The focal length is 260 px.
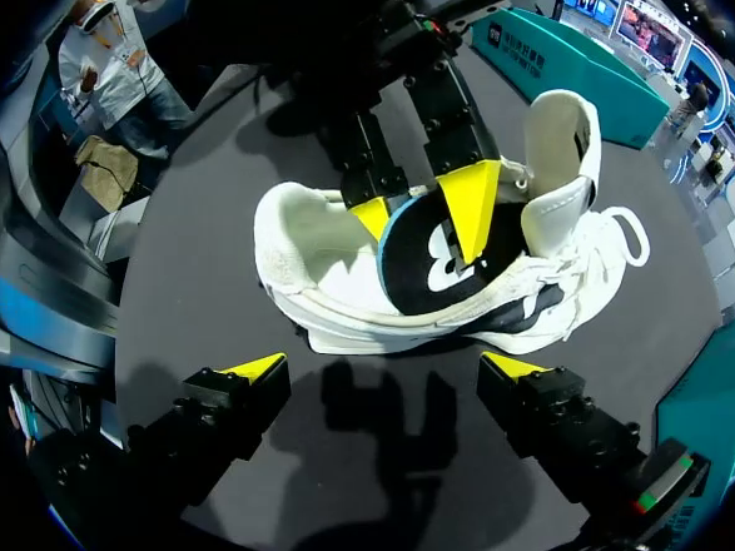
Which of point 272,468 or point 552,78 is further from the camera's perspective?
point 552,78

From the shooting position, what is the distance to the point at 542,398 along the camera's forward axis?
0.057 metres

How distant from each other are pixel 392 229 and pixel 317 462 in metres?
0.177

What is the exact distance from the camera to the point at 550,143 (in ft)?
0.293

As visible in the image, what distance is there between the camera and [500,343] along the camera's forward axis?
0.172 m

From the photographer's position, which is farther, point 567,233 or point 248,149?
point 248,149

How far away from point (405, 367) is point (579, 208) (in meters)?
0.156

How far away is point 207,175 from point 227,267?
0.152m

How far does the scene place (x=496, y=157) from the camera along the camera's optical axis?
0.275 feet

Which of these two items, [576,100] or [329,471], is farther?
[329,471]

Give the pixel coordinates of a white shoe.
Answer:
(341, 288)

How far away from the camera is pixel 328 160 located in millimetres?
272

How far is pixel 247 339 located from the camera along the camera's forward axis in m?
0.202

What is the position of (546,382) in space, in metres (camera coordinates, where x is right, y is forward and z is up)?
(0.055, 0.064, -0.034)

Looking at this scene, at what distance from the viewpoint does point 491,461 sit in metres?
0.151

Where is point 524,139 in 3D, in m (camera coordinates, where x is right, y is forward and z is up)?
(0.207, 0.275, 0.181)

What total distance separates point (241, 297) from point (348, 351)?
0.359 feet

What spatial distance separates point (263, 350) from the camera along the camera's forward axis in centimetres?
19.9
